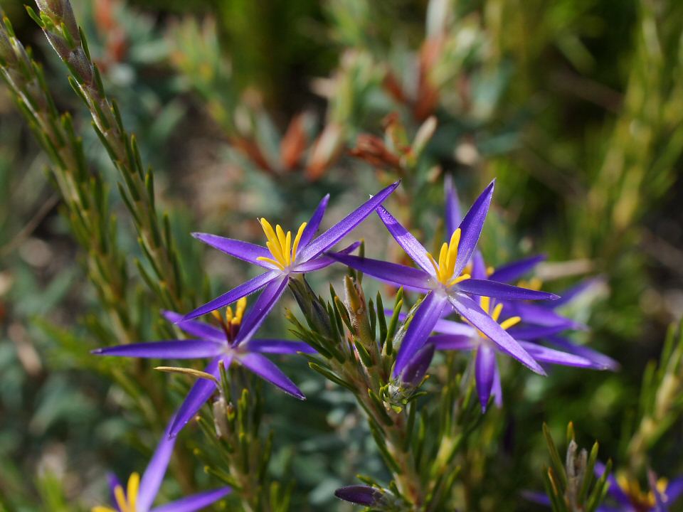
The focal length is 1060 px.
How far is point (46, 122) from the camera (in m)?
0.154
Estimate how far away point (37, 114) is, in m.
0.154
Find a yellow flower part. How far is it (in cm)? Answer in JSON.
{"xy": [448, 262], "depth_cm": 13.6}
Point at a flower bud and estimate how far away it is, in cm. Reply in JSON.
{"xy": [360, 495], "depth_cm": 14.1}
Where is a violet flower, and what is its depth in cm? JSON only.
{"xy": [445, 284], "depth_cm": 13.7}
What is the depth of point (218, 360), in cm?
14.8
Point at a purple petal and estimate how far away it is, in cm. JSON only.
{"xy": [164, 350], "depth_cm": 14.8}
